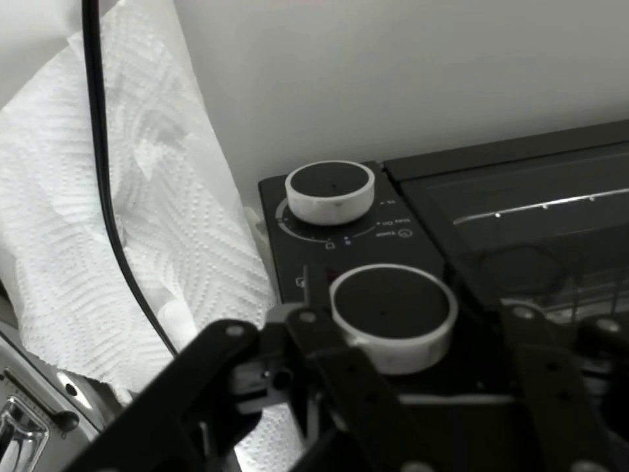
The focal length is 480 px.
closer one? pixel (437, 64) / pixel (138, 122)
pixel (138, 122)
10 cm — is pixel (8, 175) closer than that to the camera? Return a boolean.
false
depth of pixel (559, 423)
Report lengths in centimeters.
approximately 8.1 cm
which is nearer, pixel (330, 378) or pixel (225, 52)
pixel (330, 378)
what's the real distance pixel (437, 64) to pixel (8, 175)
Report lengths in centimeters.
approximately 24.2 cm
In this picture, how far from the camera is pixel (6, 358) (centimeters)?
approximately 26.2 cm
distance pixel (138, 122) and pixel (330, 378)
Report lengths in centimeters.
approximately 19.5 cm
